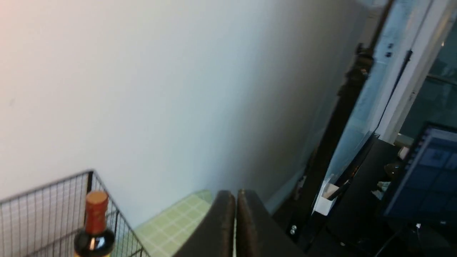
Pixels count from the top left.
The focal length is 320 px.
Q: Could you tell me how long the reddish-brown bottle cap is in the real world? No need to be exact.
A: 7cm
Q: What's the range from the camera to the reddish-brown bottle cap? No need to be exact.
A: 48cm
